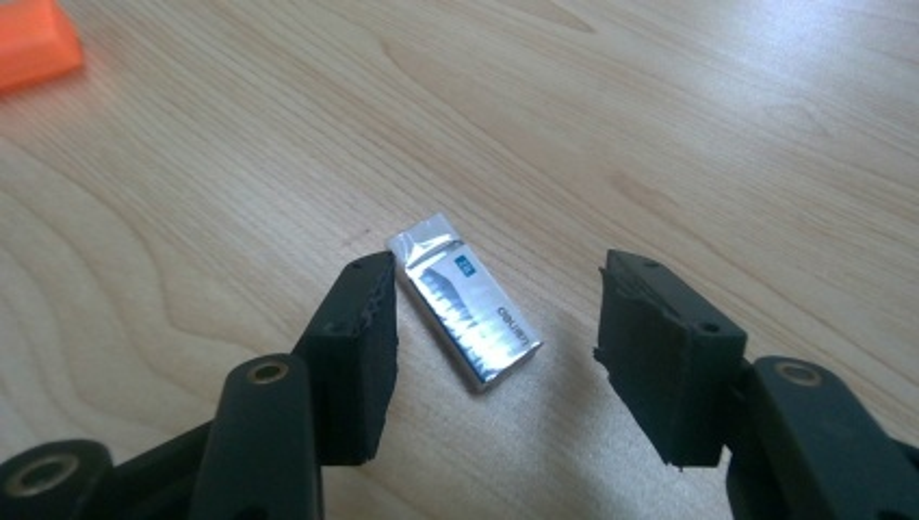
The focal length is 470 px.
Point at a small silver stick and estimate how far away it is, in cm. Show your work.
Location: (467, 315)
Edge pixels: (415, 225), (510, 368)
Span in the image = √((510 - 415)² + (368 - 225)²) = 172 px
Physical span ≈ 4.2 cm
Depth = focal length × physical span / span in the image = 470 × 4.2 / 172 = 11.5 cm
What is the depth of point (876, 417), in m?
0.115
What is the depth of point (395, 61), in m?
0.160
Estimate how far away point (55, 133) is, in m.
0.144
